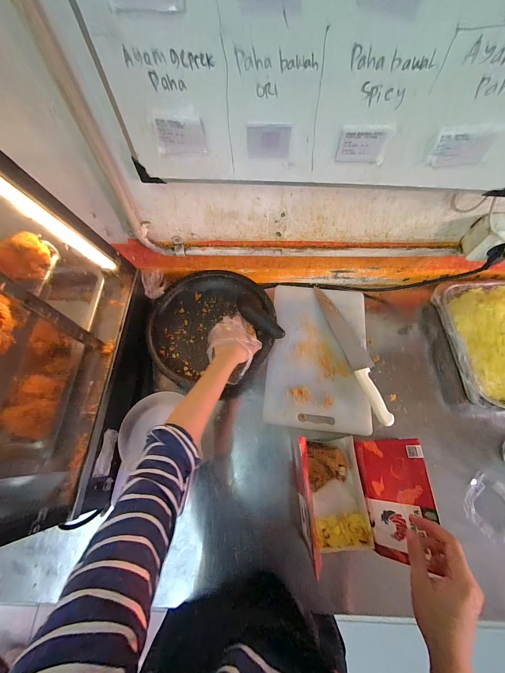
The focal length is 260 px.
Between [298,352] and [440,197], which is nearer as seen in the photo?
[440,197]

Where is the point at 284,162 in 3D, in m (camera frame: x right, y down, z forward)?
(0.048, -0.265, 0.396)

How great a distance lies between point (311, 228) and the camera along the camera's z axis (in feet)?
1.743

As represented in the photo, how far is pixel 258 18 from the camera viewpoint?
0.265 meters

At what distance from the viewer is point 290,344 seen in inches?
24.69

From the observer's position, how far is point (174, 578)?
0.463 m

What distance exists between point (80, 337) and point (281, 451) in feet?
1.449

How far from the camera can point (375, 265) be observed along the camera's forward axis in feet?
2.099

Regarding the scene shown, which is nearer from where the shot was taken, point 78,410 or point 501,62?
point 501,62

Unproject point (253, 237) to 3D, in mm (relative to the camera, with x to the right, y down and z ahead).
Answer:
(1, -212, 560)

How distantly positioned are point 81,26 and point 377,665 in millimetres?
1158

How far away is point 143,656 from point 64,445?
381mm

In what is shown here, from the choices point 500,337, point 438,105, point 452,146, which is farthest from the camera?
point 500,337

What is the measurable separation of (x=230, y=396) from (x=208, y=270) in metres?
0.322

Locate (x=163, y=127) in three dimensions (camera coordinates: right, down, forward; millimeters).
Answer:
(-121, -284, 352)

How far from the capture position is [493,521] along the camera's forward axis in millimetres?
483

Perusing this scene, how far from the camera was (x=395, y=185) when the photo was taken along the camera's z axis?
0.417 meters

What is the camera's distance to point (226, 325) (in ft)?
1.806

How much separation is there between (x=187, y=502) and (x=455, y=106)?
74.8cm

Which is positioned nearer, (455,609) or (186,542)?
(455,609)

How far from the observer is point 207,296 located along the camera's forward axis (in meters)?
0.656

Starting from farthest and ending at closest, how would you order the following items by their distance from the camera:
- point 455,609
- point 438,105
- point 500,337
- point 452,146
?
point 500,337 → point 452,146 → point 438,105 → point 455,609

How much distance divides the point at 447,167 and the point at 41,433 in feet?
2.472
